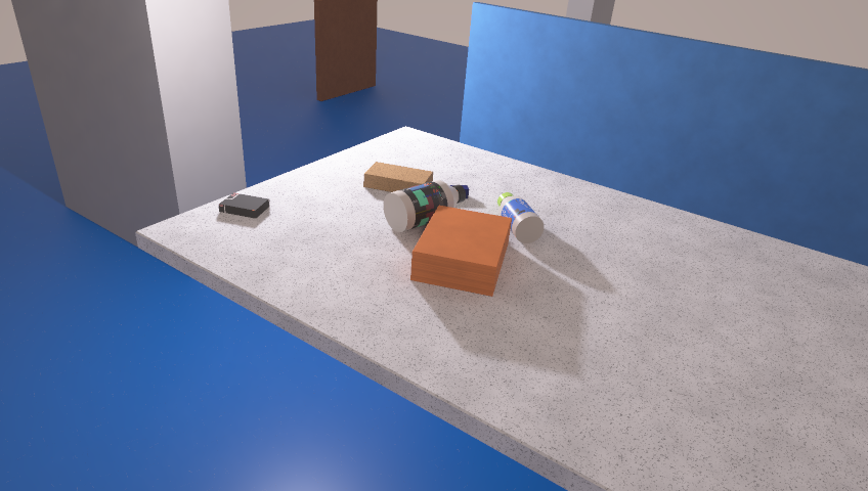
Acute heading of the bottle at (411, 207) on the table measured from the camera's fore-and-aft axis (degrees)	48 deg
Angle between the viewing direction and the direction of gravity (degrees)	60 deg
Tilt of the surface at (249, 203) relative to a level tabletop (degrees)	0 deg
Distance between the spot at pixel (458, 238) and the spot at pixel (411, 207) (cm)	10.8cm
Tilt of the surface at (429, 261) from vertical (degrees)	0 deg
